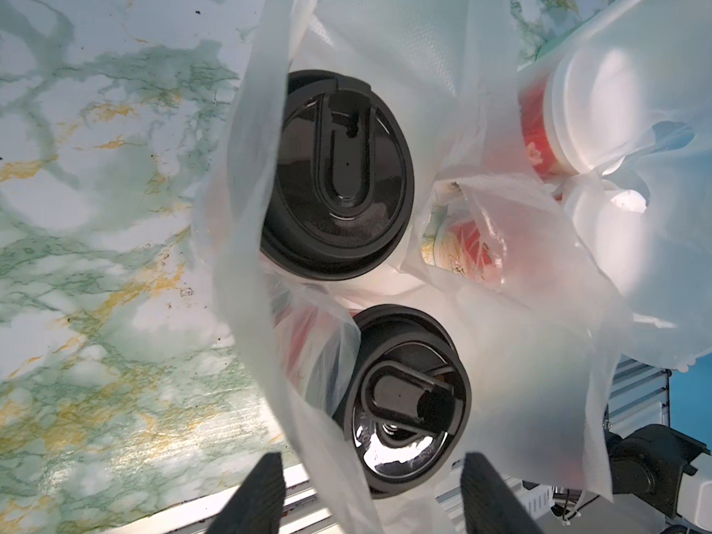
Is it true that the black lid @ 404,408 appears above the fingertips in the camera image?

yes

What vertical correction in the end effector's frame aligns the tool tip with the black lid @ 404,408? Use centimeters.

down: 4.2

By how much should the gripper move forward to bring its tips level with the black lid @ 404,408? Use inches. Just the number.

2.4

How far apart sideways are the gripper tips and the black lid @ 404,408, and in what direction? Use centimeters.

right: 1.9

